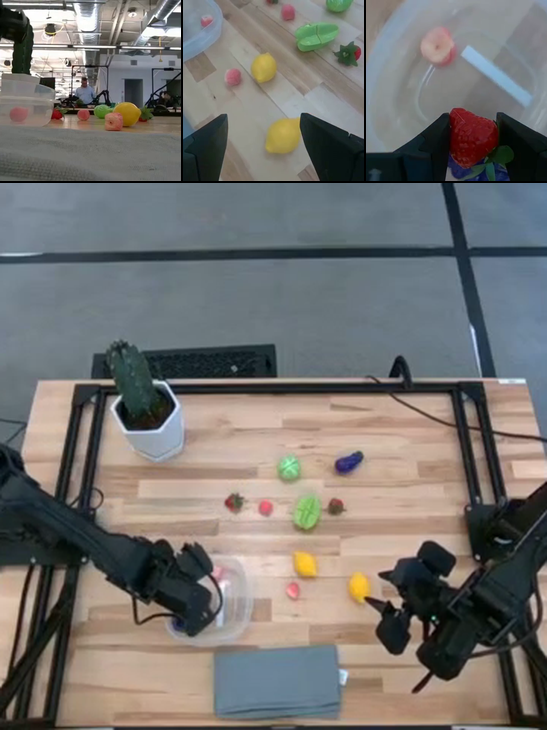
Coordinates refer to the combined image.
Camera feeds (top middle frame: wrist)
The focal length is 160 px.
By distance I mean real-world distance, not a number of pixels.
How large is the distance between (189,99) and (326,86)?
9.49 inches

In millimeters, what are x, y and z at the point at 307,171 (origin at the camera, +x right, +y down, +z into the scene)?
(44, 110, 229)

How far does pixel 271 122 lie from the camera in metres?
0.26

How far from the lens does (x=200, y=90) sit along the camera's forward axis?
289 millimetres

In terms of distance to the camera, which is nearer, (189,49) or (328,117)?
(328,117)

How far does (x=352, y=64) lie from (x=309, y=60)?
6.7cm

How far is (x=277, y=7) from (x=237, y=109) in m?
0.26

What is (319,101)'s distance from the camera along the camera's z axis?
0.902ft

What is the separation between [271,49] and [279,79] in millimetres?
71

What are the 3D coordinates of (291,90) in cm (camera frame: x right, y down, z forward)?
(2.9, 0.0, 28.5)

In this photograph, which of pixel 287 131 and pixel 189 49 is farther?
pixel 189 49

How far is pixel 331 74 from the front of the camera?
0.973 feet

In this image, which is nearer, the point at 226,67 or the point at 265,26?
the point at 226,67

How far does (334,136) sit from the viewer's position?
0.07 m

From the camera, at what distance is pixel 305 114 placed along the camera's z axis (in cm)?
10.7

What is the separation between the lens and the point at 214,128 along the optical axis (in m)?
0.08

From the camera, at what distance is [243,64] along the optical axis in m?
0.31
